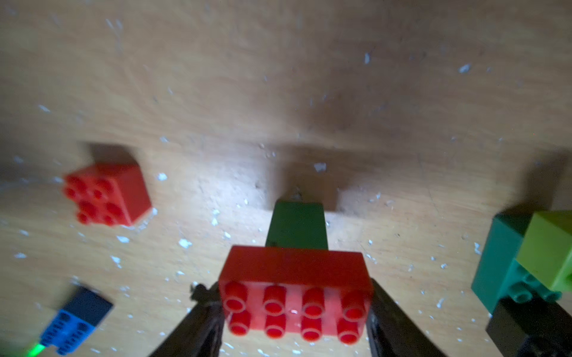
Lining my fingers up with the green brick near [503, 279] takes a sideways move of 13.1cm to the right.
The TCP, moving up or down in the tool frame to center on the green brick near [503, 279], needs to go 2.0cm down.
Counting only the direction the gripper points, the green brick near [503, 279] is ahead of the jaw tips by 2.2cm.
